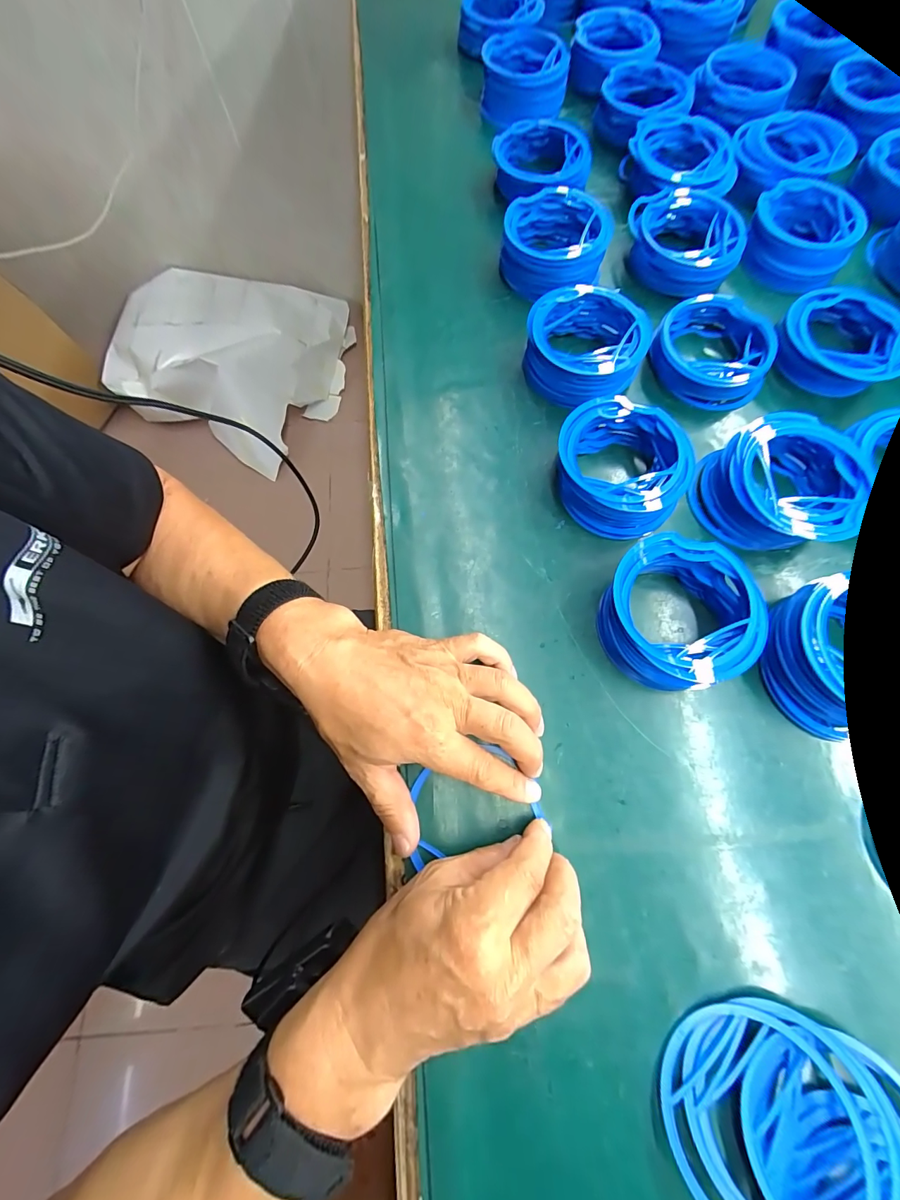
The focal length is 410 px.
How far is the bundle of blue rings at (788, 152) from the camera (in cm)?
43.1
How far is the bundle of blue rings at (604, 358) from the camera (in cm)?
36.1
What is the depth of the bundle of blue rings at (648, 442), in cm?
32.9
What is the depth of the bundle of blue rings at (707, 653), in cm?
29.3
